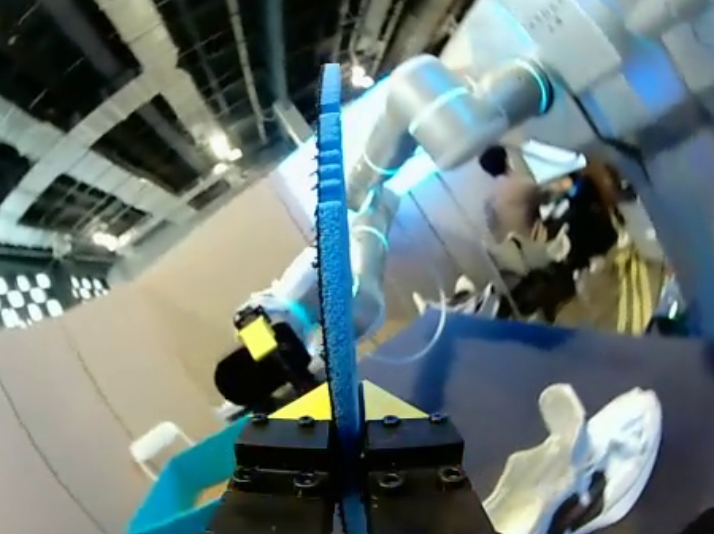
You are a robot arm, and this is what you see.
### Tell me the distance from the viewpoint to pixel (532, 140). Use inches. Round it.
25 inches

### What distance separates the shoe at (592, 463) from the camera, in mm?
206 millimeters

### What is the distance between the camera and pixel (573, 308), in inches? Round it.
73 inches

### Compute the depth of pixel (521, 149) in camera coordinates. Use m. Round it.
2.39 meters

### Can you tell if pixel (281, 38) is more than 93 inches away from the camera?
yes

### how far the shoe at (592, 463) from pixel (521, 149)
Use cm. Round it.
271 centimeters

